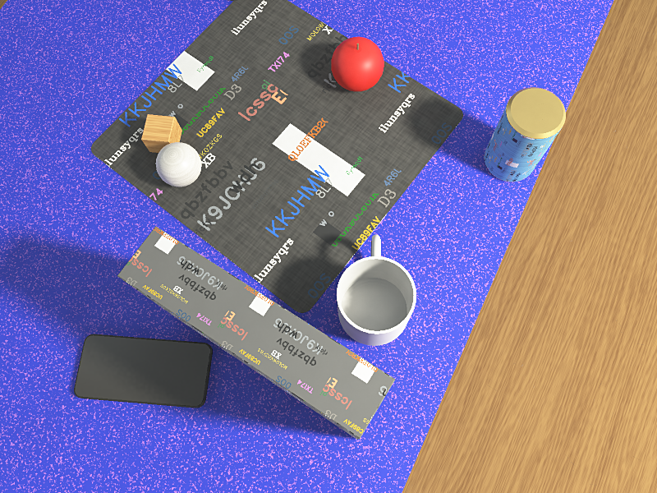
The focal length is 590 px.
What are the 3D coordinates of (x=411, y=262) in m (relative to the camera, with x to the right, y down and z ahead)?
(0.104, 0.020, 0.730)

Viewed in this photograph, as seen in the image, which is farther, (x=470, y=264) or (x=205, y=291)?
(x=470, y=264)

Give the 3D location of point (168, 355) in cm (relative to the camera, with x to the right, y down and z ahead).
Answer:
(-19.0, 12.9, 69.6)

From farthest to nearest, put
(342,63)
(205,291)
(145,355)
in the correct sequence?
(342,63), (145,355), (205,291)

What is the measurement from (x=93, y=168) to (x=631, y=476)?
1.344 m

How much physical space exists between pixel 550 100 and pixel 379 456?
444 mm

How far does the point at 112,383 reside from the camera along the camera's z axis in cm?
68.8

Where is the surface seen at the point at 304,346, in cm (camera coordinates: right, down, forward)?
(-2.1, 8.8, 51.5)

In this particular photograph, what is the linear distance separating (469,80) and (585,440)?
1003mm

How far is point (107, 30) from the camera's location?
33.75 inches

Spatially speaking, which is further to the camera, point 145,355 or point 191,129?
point 191,129

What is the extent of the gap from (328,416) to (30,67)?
68.1 cm

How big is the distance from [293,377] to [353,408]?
5.8 cm

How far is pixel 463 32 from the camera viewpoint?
0.835m

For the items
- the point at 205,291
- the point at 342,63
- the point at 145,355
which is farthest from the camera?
the point at 342,63

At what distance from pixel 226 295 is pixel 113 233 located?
0.974ft

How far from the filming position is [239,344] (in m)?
0.517

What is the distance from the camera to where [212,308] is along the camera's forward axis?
0.528 meters

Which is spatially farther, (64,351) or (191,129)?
(191,129)

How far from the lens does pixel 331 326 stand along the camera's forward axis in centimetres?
70.8

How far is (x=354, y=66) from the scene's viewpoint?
752 millimetres

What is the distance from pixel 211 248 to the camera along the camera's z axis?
0.745m

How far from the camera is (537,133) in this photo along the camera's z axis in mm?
645
